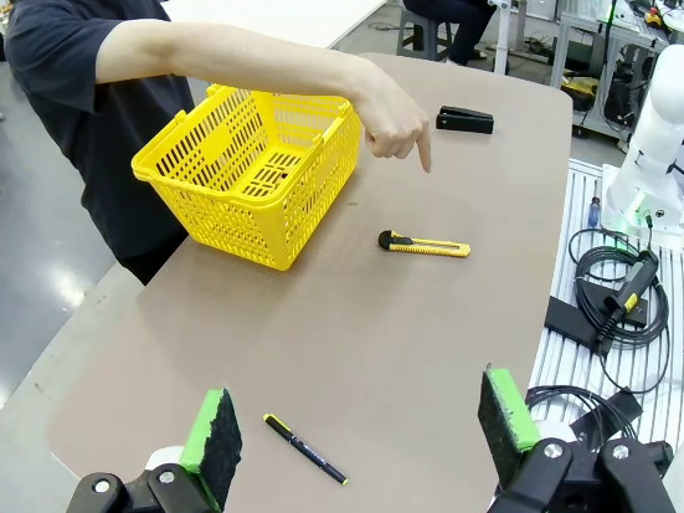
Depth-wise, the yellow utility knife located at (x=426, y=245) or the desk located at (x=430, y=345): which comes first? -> The desk
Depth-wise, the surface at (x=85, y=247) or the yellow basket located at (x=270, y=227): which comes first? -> The yellow basket located at (x=270, y=227)
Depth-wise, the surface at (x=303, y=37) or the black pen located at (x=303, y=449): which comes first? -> The black pen located at (x=303, y=449)
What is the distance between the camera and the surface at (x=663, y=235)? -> 83.1 cm
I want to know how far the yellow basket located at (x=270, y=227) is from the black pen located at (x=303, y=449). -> 28.5 cm
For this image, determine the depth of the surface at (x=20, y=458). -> 130.5 cm
